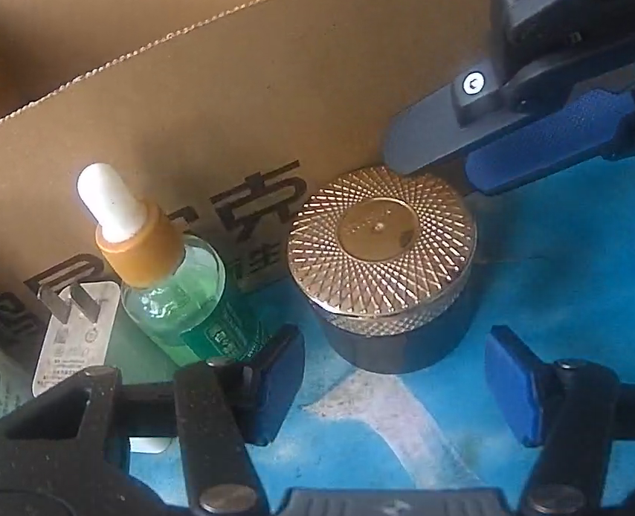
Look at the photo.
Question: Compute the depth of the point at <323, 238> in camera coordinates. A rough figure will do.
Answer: Estimated at 15 cm.

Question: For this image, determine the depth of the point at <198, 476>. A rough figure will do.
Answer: 7 cm from the camera.

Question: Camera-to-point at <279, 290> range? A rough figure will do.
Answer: It's roughly 22 cm from the lens.

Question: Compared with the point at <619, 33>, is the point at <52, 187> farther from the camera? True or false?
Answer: True

